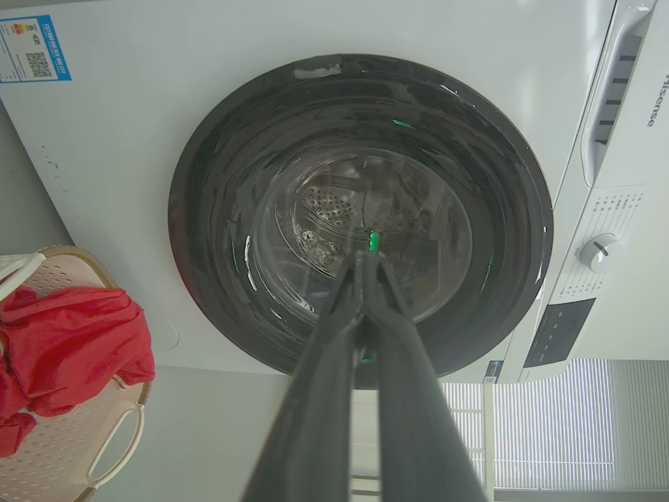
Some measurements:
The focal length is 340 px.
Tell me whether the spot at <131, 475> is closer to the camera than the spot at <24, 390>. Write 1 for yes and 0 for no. 0
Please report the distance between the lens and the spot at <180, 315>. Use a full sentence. The spot at <180, 315> sits 64.0 centimetres from the camera.
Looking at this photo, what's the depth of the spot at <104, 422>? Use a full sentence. The depth at the spot at <104, 422> is 54.4 centimetres.
